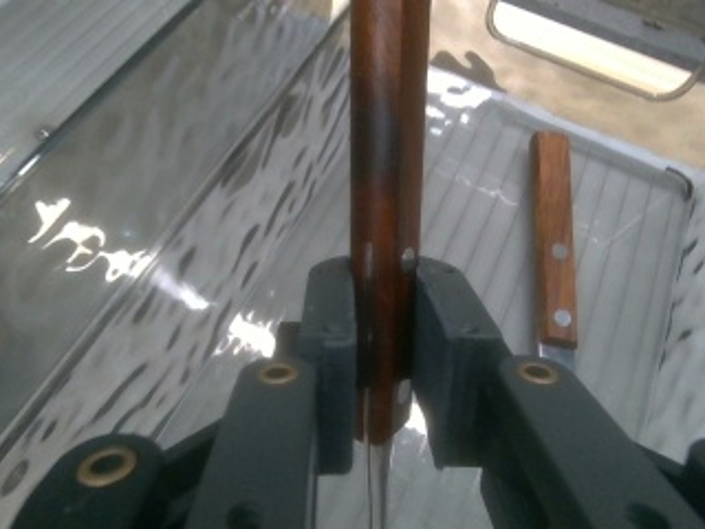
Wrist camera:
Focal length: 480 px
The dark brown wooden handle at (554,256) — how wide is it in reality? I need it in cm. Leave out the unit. 1.5
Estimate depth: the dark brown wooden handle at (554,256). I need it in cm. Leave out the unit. 18.9
